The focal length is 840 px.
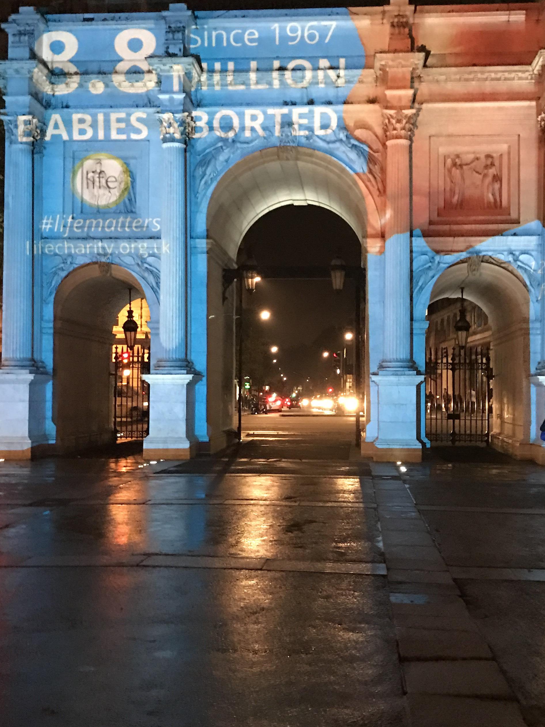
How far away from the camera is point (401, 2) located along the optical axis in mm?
20735

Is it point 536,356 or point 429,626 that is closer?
point 429,626

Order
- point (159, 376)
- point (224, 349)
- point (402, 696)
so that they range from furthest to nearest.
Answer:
point (224, 349) → point (159, 376) → point (402, 696)

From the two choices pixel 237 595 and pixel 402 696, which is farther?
pixel 237 595

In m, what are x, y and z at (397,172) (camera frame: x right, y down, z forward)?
(3.17, -4.84, 21.21)

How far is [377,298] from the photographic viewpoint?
21.6 m

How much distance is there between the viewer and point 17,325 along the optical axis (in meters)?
21.6

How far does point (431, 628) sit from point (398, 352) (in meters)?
15.0

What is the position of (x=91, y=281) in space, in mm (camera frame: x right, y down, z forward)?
(-5047, -2298, 23381)

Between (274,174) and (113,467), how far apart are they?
9885 mm

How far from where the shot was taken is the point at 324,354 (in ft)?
197

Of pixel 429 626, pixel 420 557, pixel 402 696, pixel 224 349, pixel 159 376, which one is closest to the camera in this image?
pixel 402 696

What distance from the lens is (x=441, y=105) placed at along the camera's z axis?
21.6m

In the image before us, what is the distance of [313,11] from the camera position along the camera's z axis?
70.0 ft

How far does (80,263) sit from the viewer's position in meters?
22.0

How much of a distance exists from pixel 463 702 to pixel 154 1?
21.5 metres

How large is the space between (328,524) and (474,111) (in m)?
14.4

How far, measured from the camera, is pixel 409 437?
20.6 metres

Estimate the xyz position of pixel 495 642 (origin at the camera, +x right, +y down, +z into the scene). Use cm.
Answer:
(162, 203, 606)

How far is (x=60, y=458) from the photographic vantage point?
21.5 metres

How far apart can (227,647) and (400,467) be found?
44.6 feet

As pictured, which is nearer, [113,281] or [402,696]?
[402,696]

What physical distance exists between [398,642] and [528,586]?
2278mm
